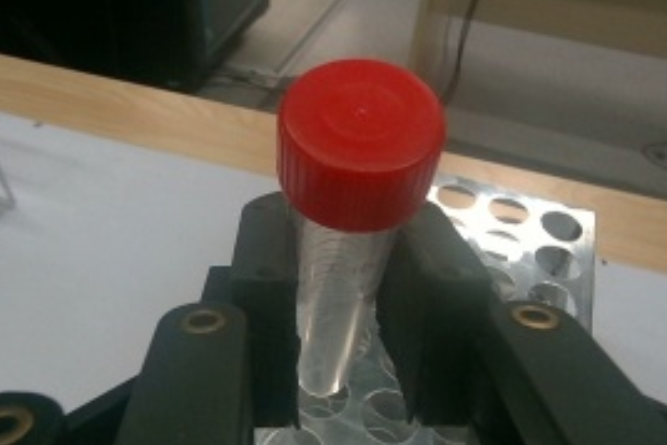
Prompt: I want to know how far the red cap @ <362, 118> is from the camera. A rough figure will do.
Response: 6 centimetres, roughly.

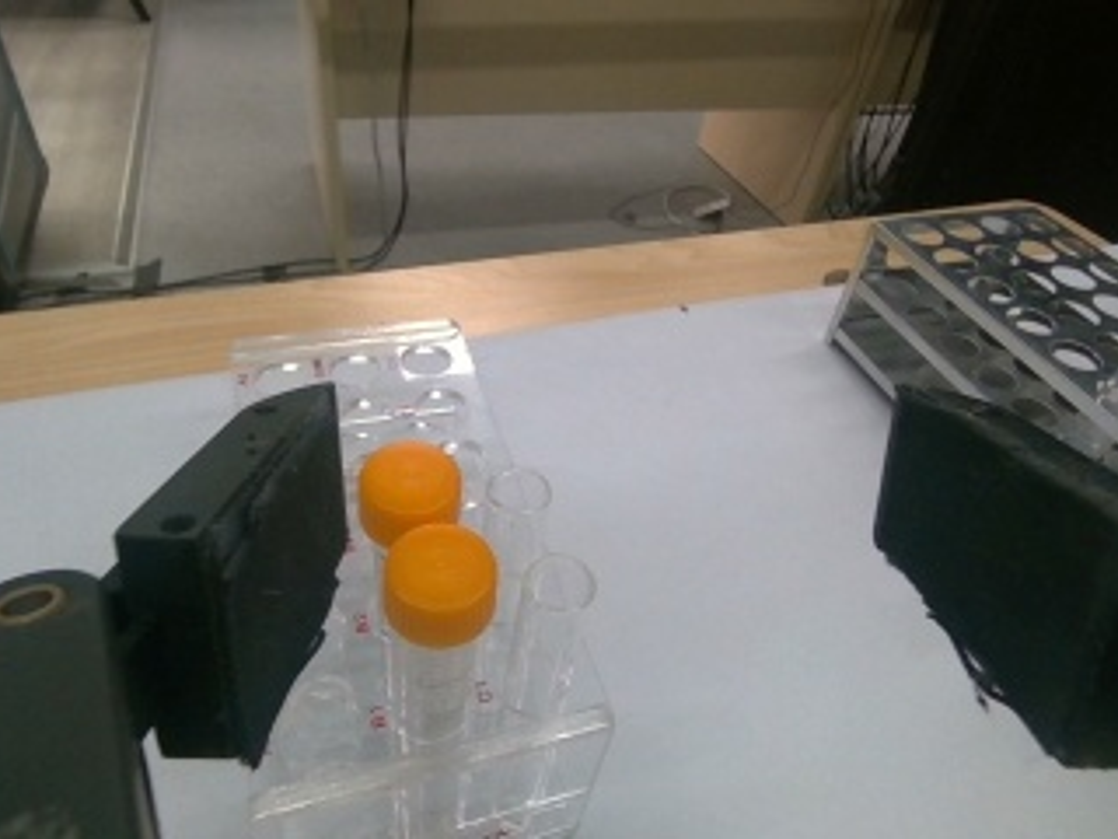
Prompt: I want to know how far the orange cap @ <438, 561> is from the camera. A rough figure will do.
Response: 14 centimetres, roughly.

